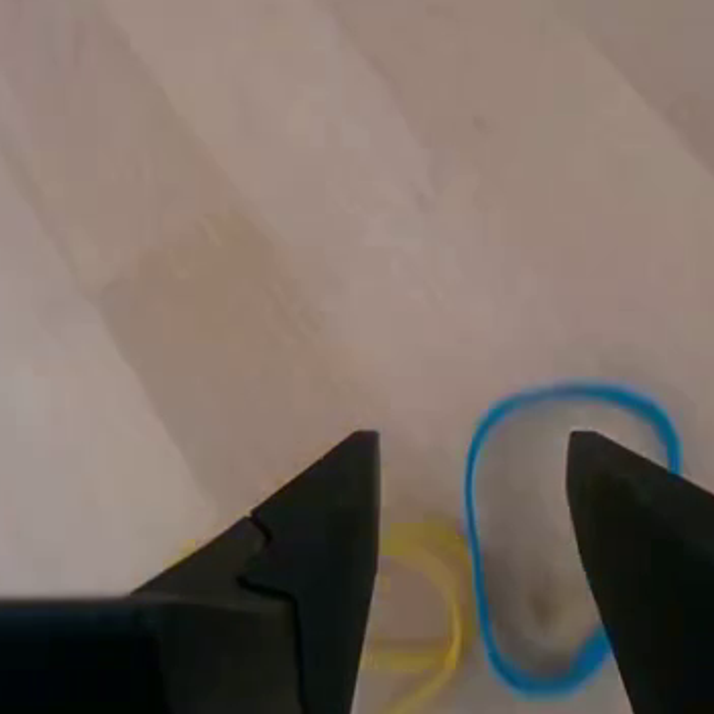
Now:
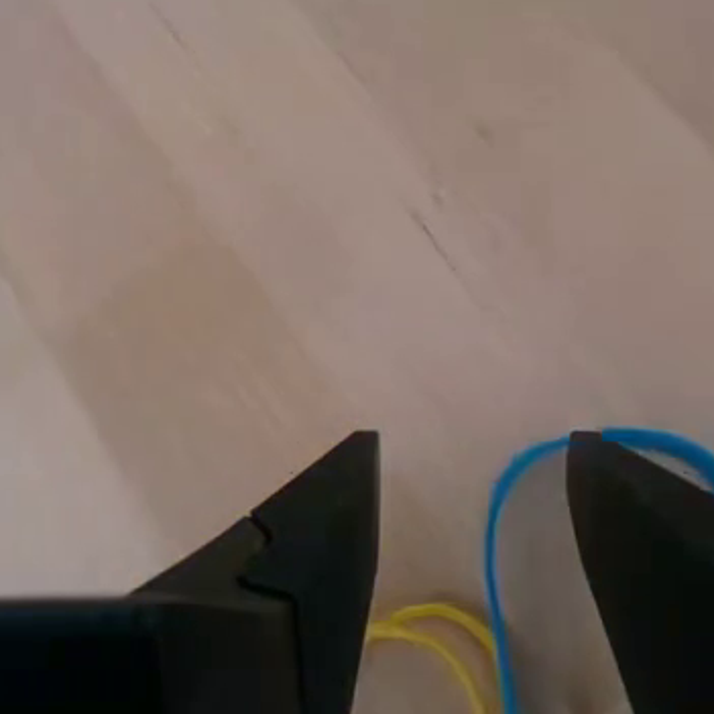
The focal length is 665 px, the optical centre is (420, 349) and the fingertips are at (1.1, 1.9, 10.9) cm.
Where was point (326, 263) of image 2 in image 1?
[336, 239]
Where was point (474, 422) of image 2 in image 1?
[461, 375]
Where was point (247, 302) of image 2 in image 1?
[266, 271]
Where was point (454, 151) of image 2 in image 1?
[451, 141]
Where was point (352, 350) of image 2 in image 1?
[358, 317]
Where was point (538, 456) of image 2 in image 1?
[517, 405]
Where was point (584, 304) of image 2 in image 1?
[559, 277]
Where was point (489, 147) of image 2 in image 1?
[482, 138]
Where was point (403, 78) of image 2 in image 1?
[407, 70]
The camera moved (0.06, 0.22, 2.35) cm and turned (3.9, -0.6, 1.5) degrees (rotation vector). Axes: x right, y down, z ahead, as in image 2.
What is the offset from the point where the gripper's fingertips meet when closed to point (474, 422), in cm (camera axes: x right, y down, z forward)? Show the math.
Same point in image 1: (461, 375)
Lens distortion: small
Corrected for the turn = (461, 375) rotated by (-3.9, 0.6, -1.5) degrees = (469, 419)
Parallax in x = 469 - 474 = -5 px, too small to triangulate
Depth ≈ 13.5 cm
Right of the camera = (x - centre x) · depth / focal length = (474 - 420) · 13.5 / 665 = 1.1 cm
Down from the camera = (y - centre y) · depth / focal length = (422 - 349) · 13.5 / 665 = 1.5 cm
Offset = (right, down, depth) - fingertips = (1.1, 1.5, 13.5) - (1.1, 1.9, 10.9) = (0.0, -0.4, 2.6) cm
Between the fingers? no
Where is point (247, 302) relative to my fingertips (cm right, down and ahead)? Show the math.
Same point in image 1: (266, 271)
Lens distortion: small
Corrected for the turn = (266, 271) rotated by (-3.9, 0.6, -1.5) degrees = (273, 321)
Parallax in x = 273 - 247 = 26 px
Pixels from centre = 273 - 420 = -147 px
Depth = (focal length · move right - pixels from centre · move ahead) / parallax = (665 · 0.06 - (-147) · 2.35) / 26 = (39.9 - (-345.45)) / 26 = 385.35 / 26 = 14.8 cm
Right of the camera = (x - centre x) · depth / focal length = (247 - 420) · 14.8 / 665 = -3.9 cm
Down from the camera = (y - centre y) · depth / focal length = (302 - 349) · 14.8 / 665 = -1.0 cm
Offset = (right, down, depth) - fingertips = (-3.9, -1.0, 14.8) - (1.1, 1.9, 10.9) = (-5.0, -2.9, 3.9) cm
Between the fingers? no
